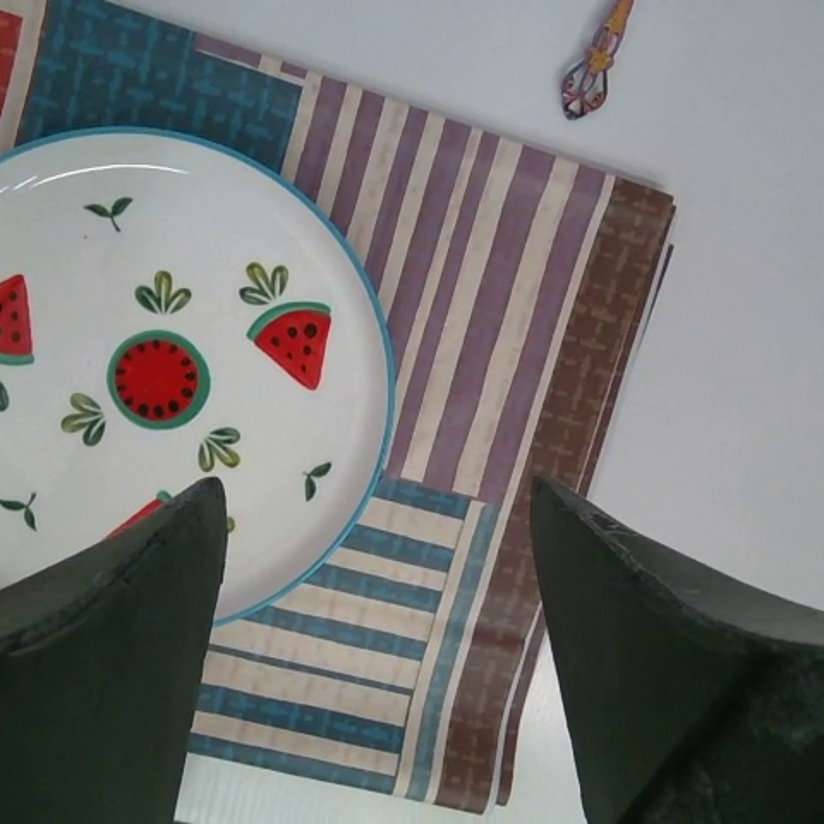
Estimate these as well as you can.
How far away along the pointing direction is the iridescent spoon seen at column 584, row 86 from the gripper fingertips?
A. 16.1 inches
B. 30.1 inches
C. 8.7 inches
D. 56.0 inches
=> C.
How far away along the pointing direction is the plate seen at column 124, row 318 from the gripper fingertips?
A. 22.0 inches
B. 5.0 inches
C. 2.4 inches
D. 10.5 inches
=> B.
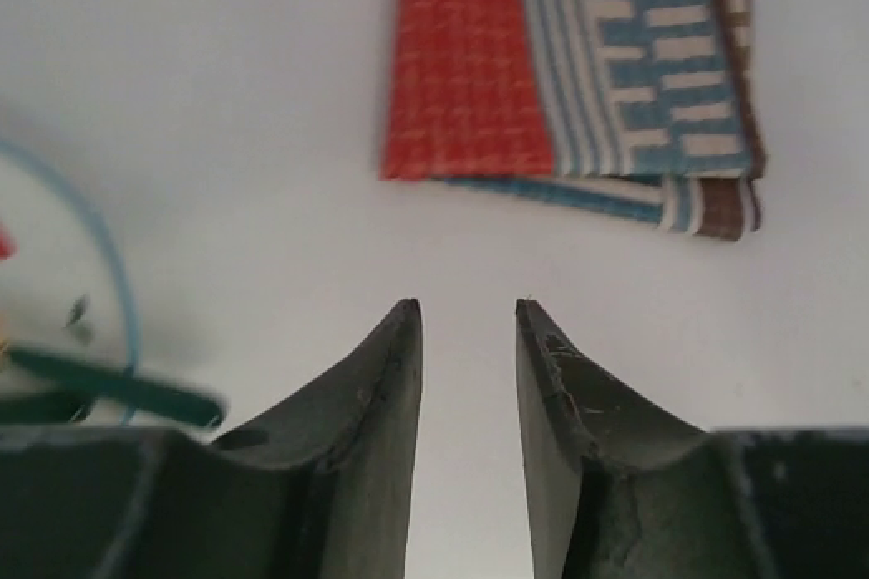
How far away along the pointing direction is the placemat seen at column 572, row 63 from the gripper fingertips?
A. 23.4 inches
B. 7.7 inches
C. 16.2 inches
D. 11.2 inches
=> B.
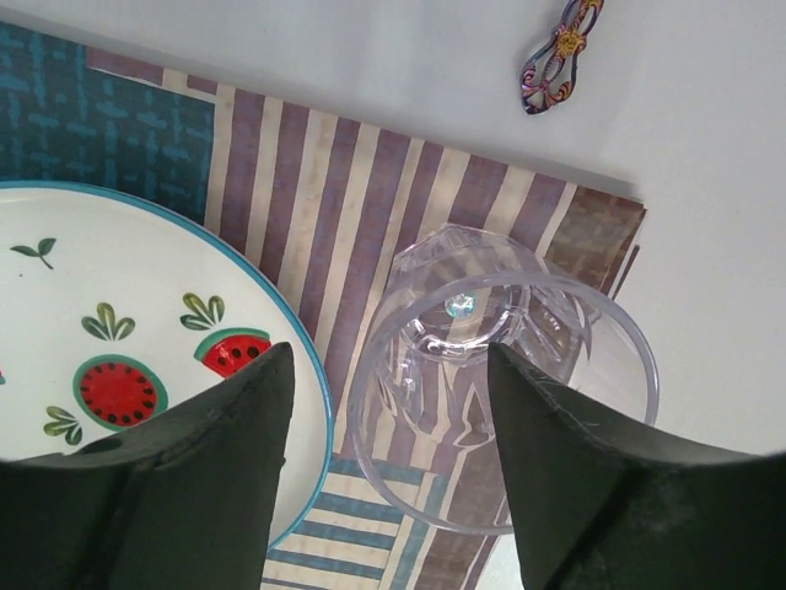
How far away along the pointing direction is the plate seen at column 118, row 288 from the gripper fingertips?
A. 8.5 inches
B. 3.2 inches
C. 5.2 inches
D. 1.9 inches
=> D.
